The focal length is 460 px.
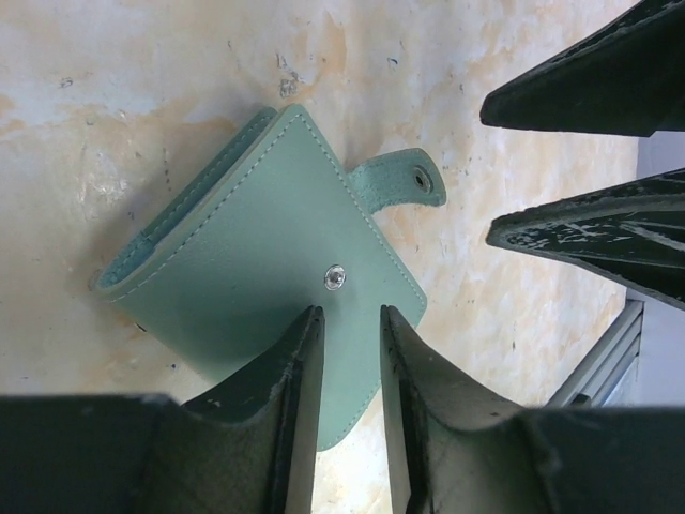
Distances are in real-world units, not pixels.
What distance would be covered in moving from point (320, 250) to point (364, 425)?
0.106m

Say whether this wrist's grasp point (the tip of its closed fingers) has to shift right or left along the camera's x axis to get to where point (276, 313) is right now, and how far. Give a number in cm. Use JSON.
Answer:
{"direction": "left", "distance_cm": 2.2}

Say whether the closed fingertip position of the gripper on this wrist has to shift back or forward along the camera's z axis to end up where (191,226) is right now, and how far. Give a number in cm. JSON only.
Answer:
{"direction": "back", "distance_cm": 3.3}

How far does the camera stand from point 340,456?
206mm

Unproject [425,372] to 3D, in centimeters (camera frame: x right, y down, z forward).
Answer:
(1.6, 2.2, 9.0)

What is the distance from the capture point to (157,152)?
13.0 centimetres

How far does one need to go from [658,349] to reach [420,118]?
56.2 cm

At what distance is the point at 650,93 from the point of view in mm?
147

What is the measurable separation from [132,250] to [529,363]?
0.309m

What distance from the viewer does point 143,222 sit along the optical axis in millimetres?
130

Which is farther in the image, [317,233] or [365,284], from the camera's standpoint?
[365,284]

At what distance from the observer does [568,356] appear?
16.17 inches

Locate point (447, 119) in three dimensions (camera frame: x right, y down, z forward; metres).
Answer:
(0.052, -0.068, 0.226)

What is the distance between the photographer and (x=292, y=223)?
0.138 m

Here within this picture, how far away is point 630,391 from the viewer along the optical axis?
0.593 metres

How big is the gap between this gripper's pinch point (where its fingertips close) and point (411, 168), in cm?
5.3

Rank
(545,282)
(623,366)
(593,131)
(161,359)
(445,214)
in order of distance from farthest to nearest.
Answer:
(623,366) → (545,282) → (445,214) → (593,131) → (161,359)

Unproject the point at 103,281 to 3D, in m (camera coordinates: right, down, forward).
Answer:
(-0.062, 0.006, 0.120)

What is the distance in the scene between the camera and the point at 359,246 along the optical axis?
0.523ft

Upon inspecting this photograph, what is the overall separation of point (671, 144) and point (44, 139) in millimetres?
579

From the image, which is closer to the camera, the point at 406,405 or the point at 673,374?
the point at 406,405

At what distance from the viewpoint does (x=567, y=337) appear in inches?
15.76

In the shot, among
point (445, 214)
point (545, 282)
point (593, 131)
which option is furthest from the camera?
point (545, 282)

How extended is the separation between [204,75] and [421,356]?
10.1 centimetres

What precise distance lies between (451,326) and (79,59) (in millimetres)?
209

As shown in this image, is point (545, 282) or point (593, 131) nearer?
point (593, 131)

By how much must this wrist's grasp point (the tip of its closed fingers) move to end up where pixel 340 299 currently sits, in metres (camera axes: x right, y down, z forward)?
(-0.003, -0.005, 0.010)
